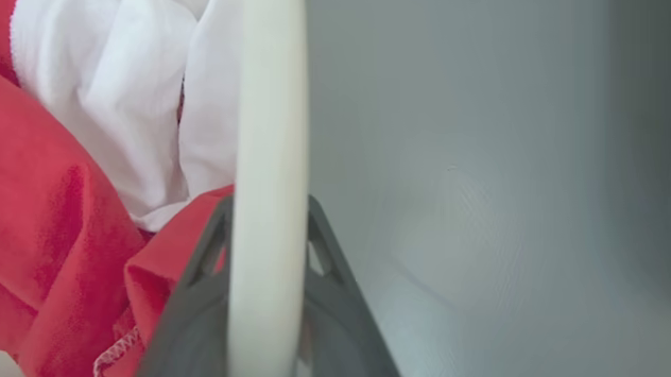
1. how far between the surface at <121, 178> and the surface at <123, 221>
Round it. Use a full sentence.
The 3D distance between the surface at <121, 178> and the surface at <123, 221> comes to 0.02 metres.
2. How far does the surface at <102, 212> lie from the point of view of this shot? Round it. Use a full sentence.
Looking through the camera, the surface at <102, 212> is about 0.13 metres away.
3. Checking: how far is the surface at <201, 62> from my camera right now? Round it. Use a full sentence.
Along the camera's viewing axis, the surface at <201, 62> is 0.15 metres out.
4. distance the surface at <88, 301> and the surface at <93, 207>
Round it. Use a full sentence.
The real-world distance between the surface at <88, 301> and the surface at <93, 207> is approximately 0.03 metres.
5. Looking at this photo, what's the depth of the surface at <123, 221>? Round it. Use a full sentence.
In camera coordinates, the surface at <123, 221> has a depth of 0.14 metres.
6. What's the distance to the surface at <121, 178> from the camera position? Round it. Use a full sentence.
The surface at <121, 178> has a depth from the camera of 0.15 metres.
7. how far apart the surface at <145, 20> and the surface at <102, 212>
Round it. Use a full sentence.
Between the surface at <145, 20> and the surface at <102, 212>, the distance is 0.05 metres.
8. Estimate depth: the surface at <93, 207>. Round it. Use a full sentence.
The surface at <93, 207> is at a depth of 0.13 metres.
